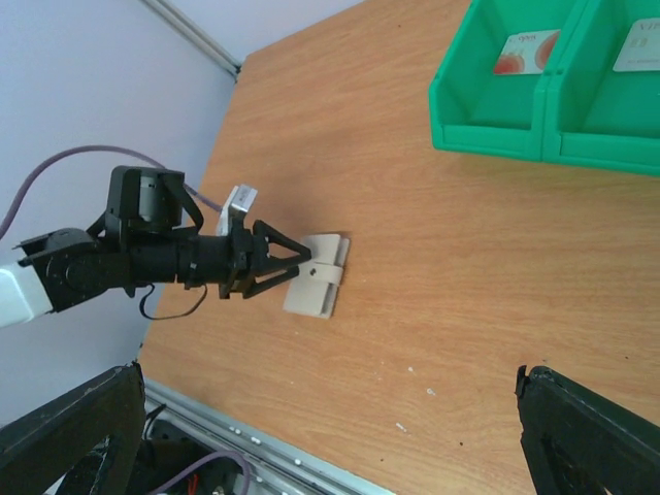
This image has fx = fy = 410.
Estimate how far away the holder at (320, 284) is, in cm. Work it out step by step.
Physical span ≈ 10.5 cm
Edge pixels: (306, 314), (328, 234)
Span in the image = √((328 − 306)² + (314 − 234)²) = 83 px
Depth = focal length × physical span ÷ span in the image = 410 × 10.5 ÷ 83 = 51.9 cm
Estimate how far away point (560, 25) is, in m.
0.43
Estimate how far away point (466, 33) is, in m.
0.42
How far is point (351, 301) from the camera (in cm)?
48.1
